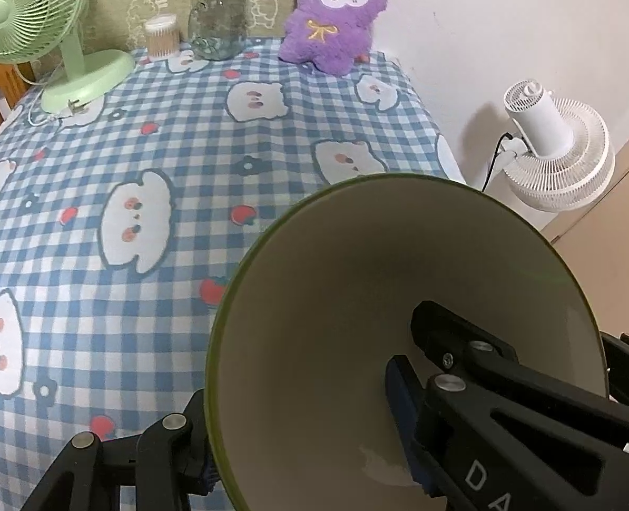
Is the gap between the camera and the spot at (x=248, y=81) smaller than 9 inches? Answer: no
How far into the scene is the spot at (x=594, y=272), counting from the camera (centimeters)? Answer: 84.6 centimeters
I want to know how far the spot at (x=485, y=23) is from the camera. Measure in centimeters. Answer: 45.4 centimeters
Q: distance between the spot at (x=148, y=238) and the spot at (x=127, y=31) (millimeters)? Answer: 458 millimeters
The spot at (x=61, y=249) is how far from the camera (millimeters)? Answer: 238 millimeters
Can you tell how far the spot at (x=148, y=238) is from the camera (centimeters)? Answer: 25.9 centimeters
